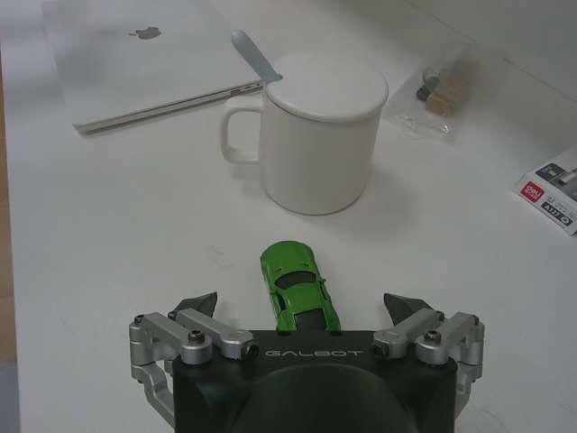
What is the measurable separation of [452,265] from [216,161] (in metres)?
0.217

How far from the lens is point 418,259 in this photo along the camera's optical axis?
26.7cm

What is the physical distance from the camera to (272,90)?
0.757 ft

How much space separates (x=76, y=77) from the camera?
38.1cm

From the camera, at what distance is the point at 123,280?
9.73 inches

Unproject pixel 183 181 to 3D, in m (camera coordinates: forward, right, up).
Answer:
(0.307, -0.088, 0.033)

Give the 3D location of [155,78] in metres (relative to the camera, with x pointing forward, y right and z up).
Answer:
(0.383, -0.141, 0.153)

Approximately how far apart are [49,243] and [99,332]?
90 millimetres

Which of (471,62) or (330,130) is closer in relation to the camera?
(330,130)

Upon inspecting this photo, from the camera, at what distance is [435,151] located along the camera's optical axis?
0.345m

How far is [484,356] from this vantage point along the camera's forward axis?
22.3 centimetres

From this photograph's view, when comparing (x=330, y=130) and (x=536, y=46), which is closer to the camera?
(x=330, y=130)

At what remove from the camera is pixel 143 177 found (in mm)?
309

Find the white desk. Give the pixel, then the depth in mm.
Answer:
(136, 234), 272 mm

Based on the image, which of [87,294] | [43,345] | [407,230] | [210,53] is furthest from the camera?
[210,53]

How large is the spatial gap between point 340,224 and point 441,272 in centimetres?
8.3

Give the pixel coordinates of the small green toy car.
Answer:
[299, 285]

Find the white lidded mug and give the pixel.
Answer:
[315,145]

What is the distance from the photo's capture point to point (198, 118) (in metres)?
0.362

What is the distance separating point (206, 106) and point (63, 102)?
15.1 centimetres
